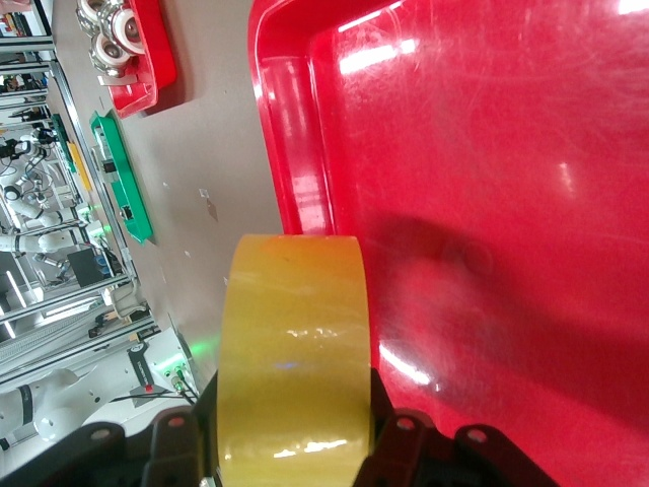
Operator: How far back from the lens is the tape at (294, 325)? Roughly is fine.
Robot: 12 centimetres
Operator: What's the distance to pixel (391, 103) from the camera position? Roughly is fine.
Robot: 19 centimetres
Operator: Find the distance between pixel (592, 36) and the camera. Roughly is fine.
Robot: 12 centimetres
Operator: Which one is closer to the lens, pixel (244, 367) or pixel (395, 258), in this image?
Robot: pixel (244, 367)
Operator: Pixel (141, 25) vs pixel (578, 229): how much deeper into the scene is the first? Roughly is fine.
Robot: 25 centimetres
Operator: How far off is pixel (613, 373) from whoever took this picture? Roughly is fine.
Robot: 14 centimetres
